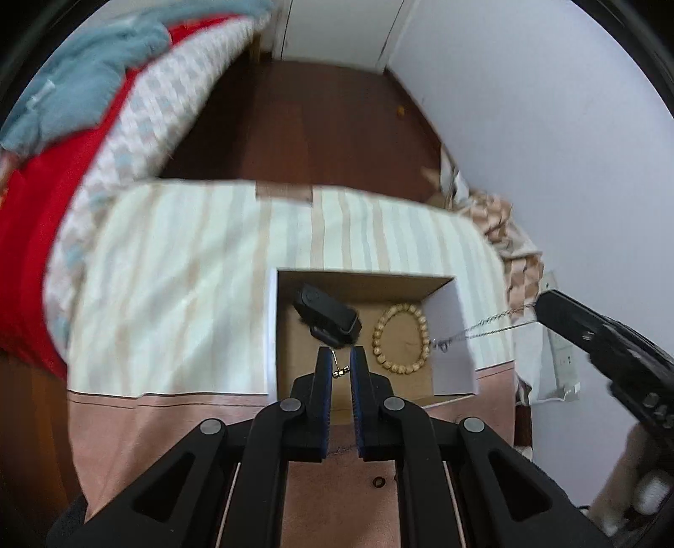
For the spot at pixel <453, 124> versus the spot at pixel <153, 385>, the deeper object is the spot at pixel <453, 124>.
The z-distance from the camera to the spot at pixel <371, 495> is 20.0cm.
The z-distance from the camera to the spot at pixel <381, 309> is 28.0cm.
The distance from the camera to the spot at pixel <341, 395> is 23.7cm.
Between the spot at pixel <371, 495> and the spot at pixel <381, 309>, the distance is 20.7cm.
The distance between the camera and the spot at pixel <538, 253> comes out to 60.7cm.
